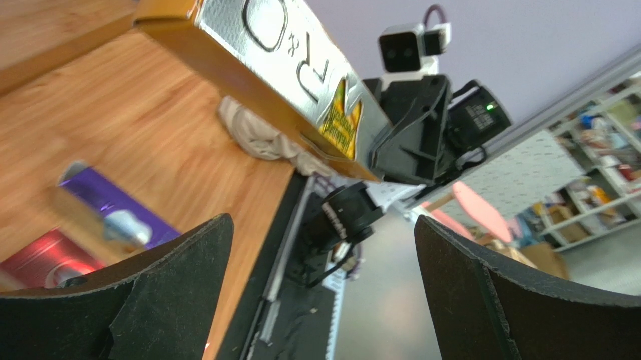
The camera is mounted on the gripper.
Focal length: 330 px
Q: Going 6 centimeters along the direction the fingers point: short of the purple carton at column 132, row 226 still? Answer yes or no.
A: Yes
Q: On which side, left or right, of the fingers is the purple carton at column 132, row 226?
A: Left
